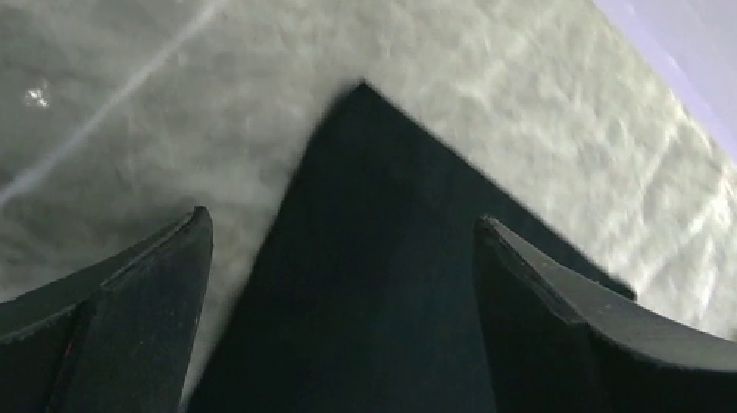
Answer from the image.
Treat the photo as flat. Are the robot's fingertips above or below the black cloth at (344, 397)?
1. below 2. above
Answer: 2
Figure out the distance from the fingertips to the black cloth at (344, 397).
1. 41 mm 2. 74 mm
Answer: 2
